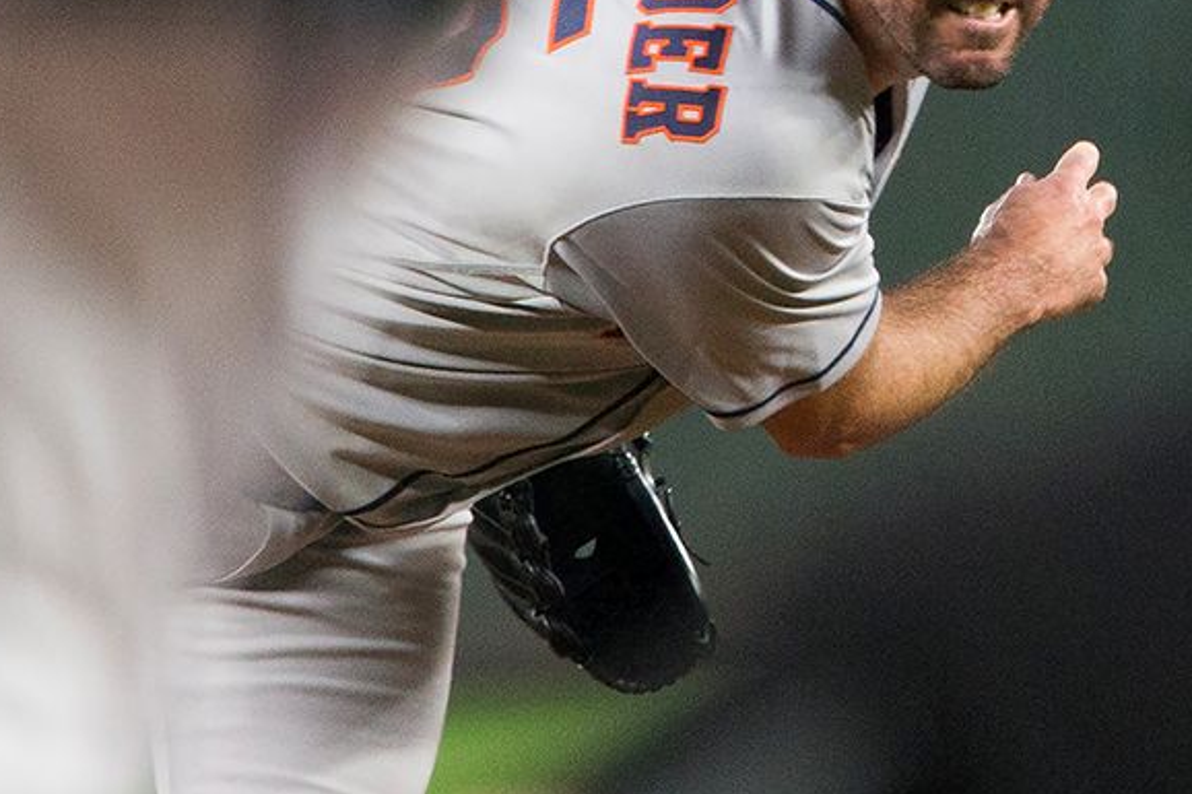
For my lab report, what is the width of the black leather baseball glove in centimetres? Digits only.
20

